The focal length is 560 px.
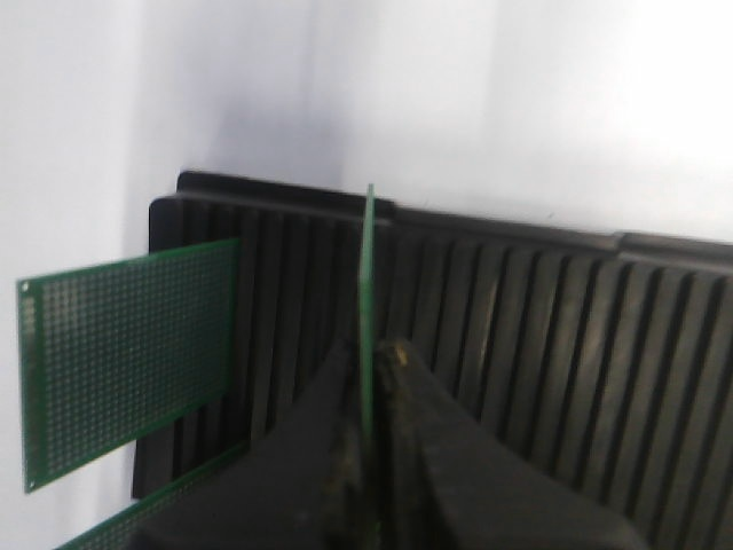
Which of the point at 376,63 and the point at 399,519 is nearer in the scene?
the point at 399,519

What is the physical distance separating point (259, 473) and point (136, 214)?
20.2cm

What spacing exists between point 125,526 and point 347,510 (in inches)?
5.35

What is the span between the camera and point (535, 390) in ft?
0.635

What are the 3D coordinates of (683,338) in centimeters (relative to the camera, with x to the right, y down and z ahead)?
(10.1, 2.8, 18.2)

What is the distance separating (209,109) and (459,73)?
104 millimetres

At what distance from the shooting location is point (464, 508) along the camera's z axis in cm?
6.0

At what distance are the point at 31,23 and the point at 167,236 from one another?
12.6 centimetres

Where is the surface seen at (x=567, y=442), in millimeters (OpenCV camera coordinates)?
(68, 66, 194)

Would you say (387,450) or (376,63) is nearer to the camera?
(387,450)

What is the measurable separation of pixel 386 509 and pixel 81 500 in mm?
233

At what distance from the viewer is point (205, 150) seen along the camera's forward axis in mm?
239

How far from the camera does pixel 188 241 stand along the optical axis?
206 millimetres

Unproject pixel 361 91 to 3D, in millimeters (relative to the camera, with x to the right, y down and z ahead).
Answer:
(-3, -64, 226)

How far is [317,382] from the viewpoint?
0.100 m

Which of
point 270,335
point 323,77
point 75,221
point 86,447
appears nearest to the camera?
point 86,447

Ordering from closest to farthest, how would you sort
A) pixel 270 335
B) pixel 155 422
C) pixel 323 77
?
pixel 155 422 → pixel 270 335 → pixel 323 77

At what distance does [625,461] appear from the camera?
0.628 ft

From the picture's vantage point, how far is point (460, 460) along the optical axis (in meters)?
0.073

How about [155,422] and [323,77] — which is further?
[323,77]

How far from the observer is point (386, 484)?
0.292 ft

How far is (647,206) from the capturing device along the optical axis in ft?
0.692

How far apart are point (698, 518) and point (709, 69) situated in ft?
0.512
